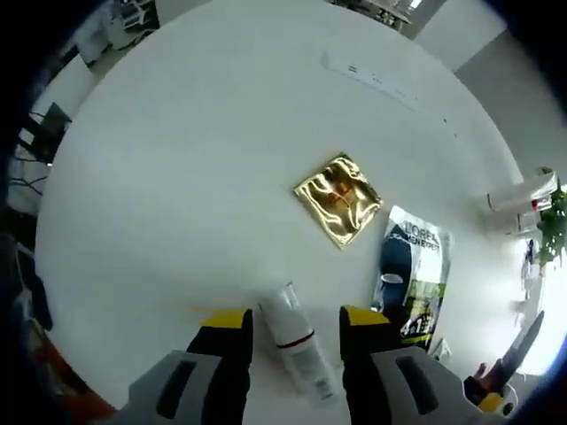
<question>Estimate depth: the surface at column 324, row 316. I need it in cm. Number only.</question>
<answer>17.7</answer>
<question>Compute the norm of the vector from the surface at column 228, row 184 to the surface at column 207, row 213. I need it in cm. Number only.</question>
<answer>3.6</answer>
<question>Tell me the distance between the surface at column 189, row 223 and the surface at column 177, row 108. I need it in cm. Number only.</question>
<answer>15.9</answer>
